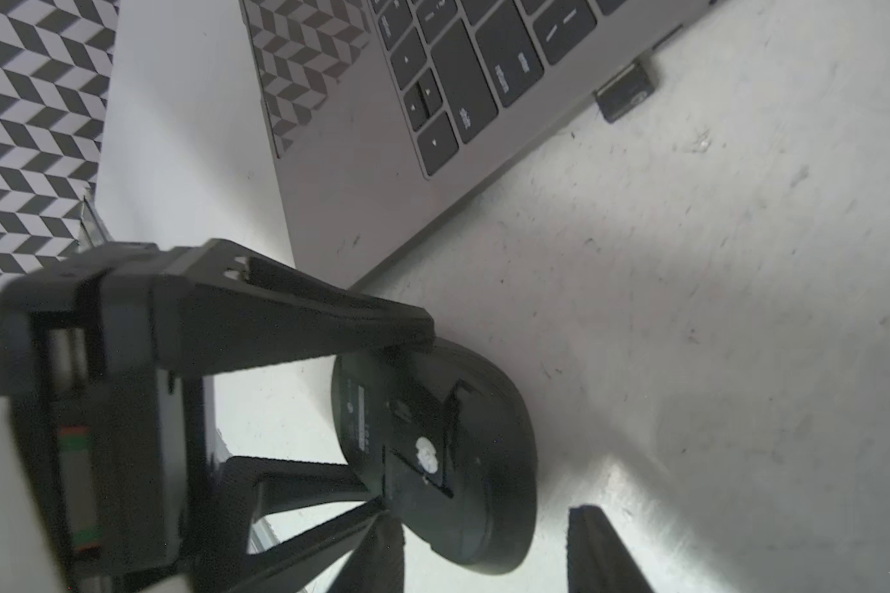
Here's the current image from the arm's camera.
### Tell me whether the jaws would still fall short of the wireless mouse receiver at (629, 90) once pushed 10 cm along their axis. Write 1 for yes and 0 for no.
0

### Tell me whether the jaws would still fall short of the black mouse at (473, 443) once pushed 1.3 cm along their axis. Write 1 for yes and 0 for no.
1

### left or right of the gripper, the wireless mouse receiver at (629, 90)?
Should be right.

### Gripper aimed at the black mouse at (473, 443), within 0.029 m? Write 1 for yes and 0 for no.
1

